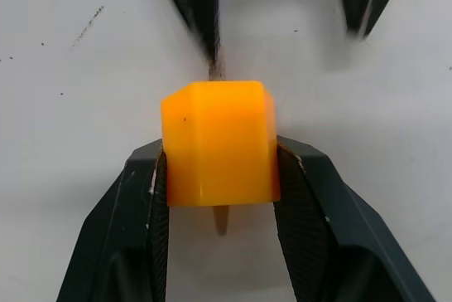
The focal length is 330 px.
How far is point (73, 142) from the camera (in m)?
0.104
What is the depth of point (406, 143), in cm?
10.1
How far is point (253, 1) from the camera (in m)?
0.113
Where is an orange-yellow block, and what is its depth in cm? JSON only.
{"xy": [217, 124], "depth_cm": 7.9}
